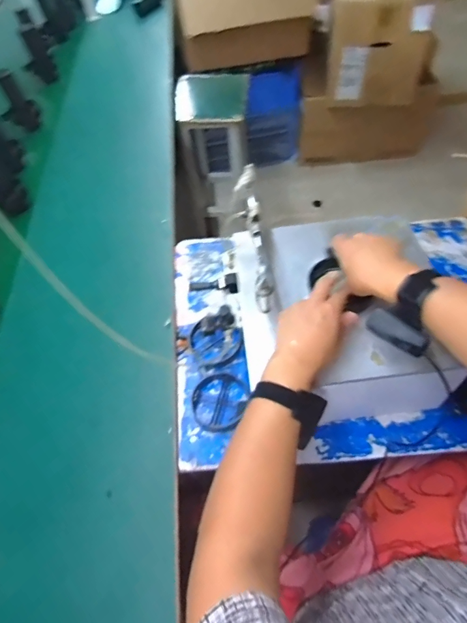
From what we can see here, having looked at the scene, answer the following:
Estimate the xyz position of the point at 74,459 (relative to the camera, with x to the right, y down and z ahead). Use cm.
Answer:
(-32.4, 30.2, 80.9)

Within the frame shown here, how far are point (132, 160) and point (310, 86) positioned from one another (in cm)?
124.5

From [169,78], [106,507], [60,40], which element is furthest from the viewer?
[60,40]

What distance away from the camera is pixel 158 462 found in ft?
3.030

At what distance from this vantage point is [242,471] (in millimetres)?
417

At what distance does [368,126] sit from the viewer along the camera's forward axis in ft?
6.180

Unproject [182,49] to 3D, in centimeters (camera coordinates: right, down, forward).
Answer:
(-22.7, -115.9, 175.4)

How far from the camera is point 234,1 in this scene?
1.592 m

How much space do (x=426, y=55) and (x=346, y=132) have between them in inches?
16.95

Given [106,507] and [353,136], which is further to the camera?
[353,136]

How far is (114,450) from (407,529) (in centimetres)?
59.5

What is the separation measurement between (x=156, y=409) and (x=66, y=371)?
0.229 meters

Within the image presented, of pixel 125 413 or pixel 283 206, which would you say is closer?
pixel 125 413

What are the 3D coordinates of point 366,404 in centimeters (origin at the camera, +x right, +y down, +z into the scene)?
(23.0, 16.0, 68.4)

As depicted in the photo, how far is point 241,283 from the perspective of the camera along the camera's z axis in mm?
653

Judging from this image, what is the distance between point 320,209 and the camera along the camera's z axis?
1986mm

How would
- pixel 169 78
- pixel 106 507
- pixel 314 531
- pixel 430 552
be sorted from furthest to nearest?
1. pixel 169 78
2. pixel 314 531
3. pixel 106 507
4. pixel 430 552

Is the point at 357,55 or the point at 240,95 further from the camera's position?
the point at 357,55

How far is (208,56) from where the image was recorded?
1738 millimetres

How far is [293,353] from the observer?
0.478 metres

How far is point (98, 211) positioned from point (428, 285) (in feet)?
2.713

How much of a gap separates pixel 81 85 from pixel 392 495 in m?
1.642

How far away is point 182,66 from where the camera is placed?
70.88 inches
